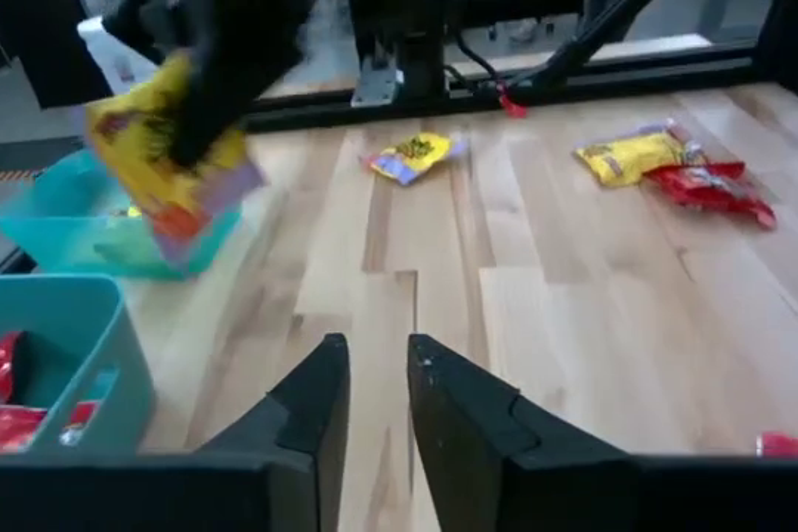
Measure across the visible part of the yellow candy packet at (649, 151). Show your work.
Actual size ≈ 9.0 cm
Edges: (591, 169), (690, 140)
Apparent size = sqrt((690 - 591)^2 + (169 - 140)^2) = 103 px
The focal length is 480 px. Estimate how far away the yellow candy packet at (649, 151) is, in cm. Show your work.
Distance from the camera = focal length * actual size / apparent size = 480 * 9.0 / 103 = 41.9 cm
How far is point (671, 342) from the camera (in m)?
0.272
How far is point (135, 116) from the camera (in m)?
0.205
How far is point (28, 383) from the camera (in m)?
0.323
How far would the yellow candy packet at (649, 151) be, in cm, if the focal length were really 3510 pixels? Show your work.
Distance from the camera = focal length * actual size / apparent size = 3510 * 9.0 / 103 = 306.7 cm
